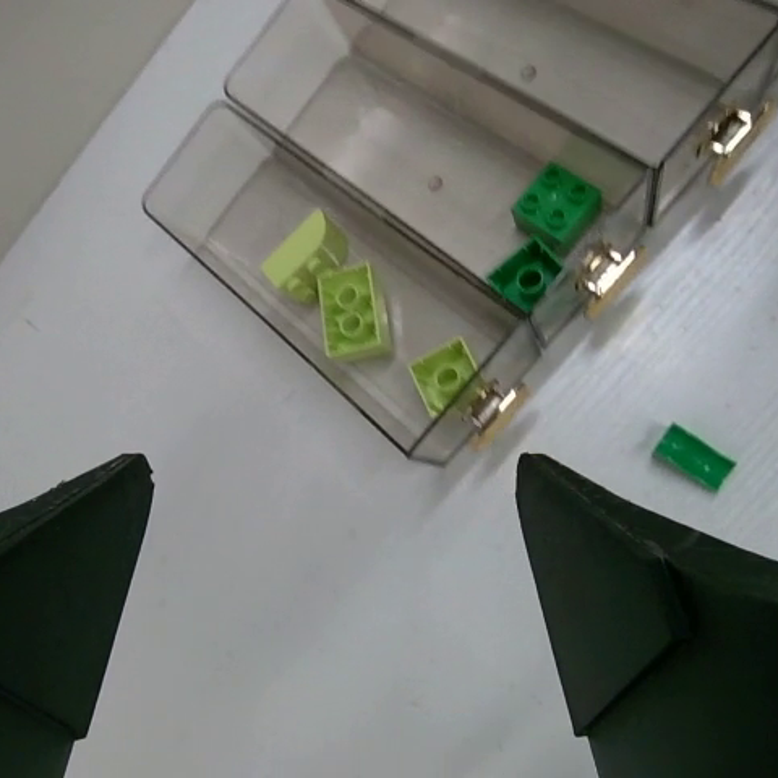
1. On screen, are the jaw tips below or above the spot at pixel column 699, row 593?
above
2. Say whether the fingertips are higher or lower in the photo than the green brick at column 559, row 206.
lower
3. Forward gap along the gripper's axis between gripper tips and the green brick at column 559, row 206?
7.4in
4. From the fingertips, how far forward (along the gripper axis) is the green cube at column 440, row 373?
5.1in
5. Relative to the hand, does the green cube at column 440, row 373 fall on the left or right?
right
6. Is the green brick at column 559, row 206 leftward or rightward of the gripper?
right
